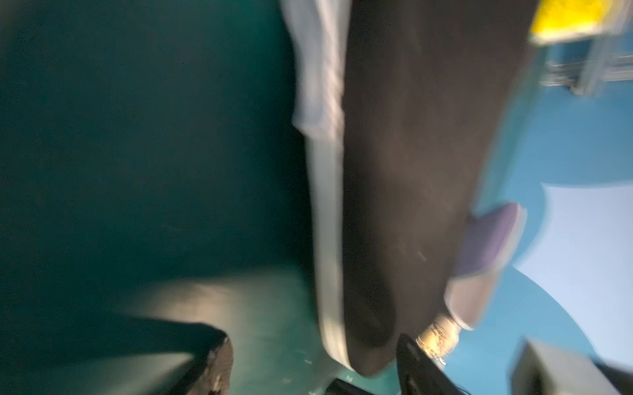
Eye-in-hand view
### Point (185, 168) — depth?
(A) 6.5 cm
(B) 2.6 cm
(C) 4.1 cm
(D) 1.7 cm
(A) 6.5 cm

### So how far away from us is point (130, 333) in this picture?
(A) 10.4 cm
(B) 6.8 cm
(B) 6.8 cm

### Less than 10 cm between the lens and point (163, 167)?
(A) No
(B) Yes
(B) Yes

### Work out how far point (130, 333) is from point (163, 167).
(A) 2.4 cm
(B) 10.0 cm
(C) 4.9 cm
(C) 4.9 cm

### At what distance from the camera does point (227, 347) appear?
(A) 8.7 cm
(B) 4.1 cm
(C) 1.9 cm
(A) 8.7 cm

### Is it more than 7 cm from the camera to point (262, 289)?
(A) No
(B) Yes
(B) Yes

